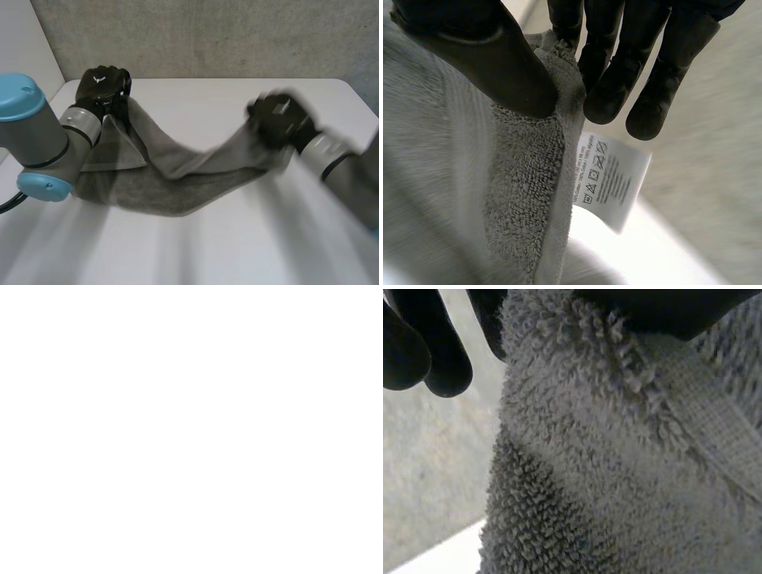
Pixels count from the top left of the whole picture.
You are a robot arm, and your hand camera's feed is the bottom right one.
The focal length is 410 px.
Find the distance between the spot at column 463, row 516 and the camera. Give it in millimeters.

I'd say 599 millimeters.

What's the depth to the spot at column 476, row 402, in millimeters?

Depth: 592 millimeters.

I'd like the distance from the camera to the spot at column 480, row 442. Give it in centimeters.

Approximately 60.0 centimeters.

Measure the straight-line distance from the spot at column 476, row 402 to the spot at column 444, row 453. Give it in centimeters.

About 8.7 centimeters apart.

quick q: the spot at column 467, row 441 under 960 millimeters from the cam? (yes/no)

yes

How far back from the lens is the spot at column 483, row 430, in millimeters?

It's 600 millimeters away.

